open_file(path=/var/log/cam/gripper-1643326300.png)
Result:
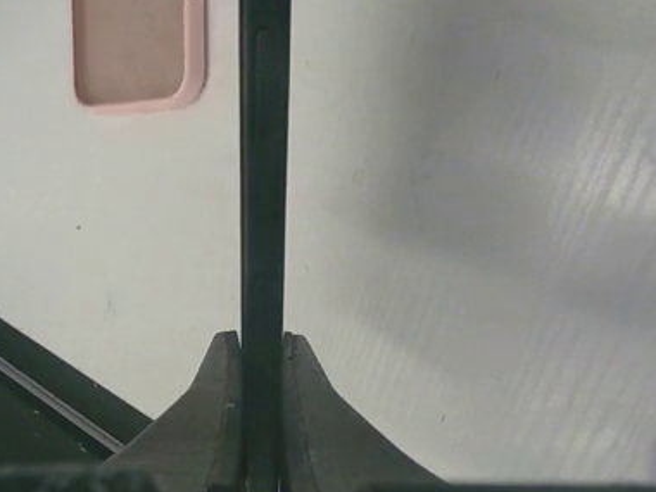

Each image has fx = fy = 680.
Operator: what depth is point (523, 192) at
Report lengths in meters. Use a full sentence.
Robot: Judging by eye, point (523, 192) is 0.234 m from the camera.
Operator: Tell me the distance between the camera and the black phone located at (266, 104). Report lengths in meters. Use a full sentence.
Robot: From where the picture was taken, the black phone located at (266, 104) is about 0.098 m away.
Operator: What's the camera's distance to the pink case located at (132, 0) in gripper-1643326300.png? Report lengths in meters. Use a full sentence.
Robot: The pink case located at (132, 0) in gripper-1643326300.png lies at roughly 0.307 m from the camera.
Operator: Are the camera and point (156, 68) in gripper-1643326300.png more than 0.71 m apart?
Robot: No.
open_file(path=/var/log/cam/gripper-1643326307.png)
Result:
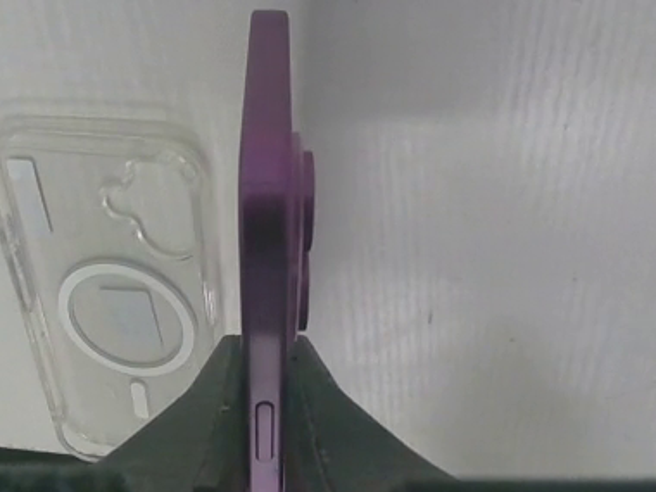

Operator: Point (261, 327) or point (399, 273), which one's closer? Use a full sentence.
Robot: Between point (399, 273) and point (261, 327), the one that comes first in depth is point (261, 327).
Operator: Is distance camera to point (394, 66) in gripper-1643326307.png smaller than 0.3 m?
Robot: Yes.
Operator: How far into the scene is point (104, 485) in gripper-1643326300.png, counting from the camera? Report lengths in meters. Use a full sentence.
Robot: Seen from the camera, point (104, 485) in gripper-1643326300.png lies at a depth of 0.033 m.
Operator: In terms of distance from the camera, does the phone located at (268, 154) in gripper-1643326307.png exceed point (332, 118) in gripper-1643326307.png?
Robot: No.
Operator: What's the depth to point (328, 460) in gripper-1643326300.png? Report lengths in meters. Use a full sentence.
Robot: The camera depth at point (328, 460) in gripper-1643326300.png is 0.079 m.
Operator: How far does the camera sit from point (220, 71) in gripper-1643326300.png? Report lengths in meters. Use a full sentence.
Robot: From the lens, point (220, 71) in gripper-1643326300.png is about 0.288 m away.
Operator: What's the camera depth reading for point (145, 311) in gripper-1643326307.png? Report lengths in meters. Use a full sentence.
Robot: Point (145, 311) in gripper-1643326307.png is at a depth of 0.245 m.
